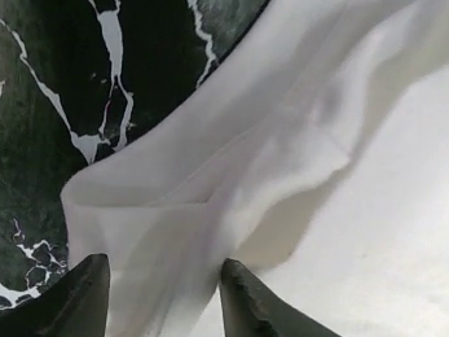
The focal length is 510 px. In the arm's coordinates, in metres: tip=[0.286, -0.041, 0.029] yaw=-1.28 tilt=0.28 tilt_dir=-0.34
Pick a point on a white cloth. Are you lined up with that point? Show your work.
White cloth: pixel (379, 153)
Going straight down, the gripper lands at: (161, 261)
Error right in the image ≈ 0.064 m
Error up in the image ≈ 0.031 m
Image right, in the arm's axes = (cos(yaw), sin(yaw)) = (cos(-1.28), sin(-1.28)) = (0.287, -0.958)
Image up, in the arm's axes = (-sin(yaw), cos(yaw)) = (0.958, 0.287)
Move = error right * image right + error up * image up = 0.064 * (0.287, -0.958) + 0.031 * (0.958, 0.287) = (0.048, -0.052) m
Target = tip + move = (0.286, -0.041) + (0.048, -0.052) = (0.334, -0.093) m
Length of the move = sqrt(0.048^2 + (-0.052)^2) = 0.071 m
Lined up (within 0.02 m)? 0.071 >= 0.02, so no
